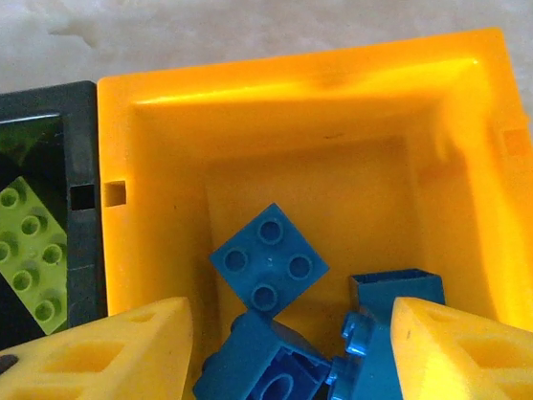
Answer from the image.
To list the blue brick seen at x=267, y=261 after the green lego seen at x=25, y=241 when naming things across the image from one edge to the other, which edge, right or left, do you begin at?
left

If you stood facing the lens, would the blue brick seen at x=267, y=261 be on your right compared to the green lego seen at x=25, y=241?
no

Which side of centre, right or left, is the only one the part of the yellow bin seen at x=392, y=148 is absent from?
left

